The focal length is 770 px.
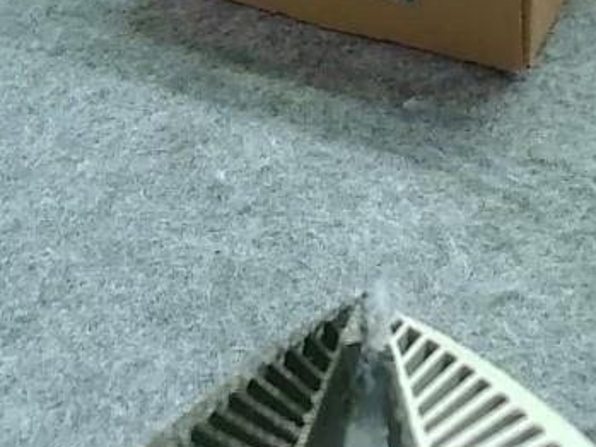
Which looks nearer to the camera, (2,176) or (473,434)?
(473,434)

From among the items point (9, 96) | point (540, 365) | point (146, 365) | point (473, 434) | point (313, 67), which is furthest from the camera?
point (9, 96)

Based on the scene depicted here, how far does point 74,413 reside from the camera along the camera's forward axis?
0.210m

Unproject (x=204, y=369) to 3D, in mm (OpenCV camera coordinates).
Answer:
(-24, 38, 207)

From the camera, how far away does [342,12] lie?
0.253m

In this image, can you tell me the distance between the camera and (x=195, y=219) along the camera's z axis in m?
0.234

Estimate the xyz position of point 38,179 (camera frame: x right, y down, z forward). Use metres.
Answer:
(-0.082, -0.014, 0.258)

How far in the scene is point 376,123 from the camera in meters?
0.237

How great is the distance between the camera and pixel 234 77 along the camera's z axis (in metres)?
0.263

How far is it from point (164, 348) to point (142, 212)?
4.7 centimetres

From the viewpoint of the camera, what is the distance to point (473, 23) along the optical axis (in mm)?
223

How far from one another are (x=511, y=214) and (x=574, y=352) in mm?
43

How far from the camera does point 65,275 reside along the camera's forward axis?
0.771 ft

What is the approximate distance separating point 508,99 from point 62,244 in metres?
0.141

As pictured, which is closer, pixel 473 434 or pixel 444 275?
pixel 473 434

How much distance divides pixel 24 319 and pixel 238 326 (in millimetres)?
63

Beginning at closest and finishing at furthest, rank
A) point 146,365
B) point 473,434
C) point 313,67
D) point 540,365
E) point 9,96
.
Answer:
point 473,434
point 540,365
point 146,365
point 313,67
point 9,96

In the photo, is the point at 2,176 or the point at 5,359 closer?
the point at 5,359

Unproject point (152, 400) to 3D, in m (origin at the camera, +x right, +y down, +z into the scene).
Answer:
(-0.037, 0.045, 0.206)

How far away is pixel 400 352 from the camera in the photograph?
124mm

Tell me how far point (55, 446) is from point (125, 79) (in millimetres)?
126

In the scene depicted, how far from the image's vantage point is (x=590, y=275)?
0.193 m

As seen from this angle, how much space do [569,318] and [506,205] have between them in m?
0.037
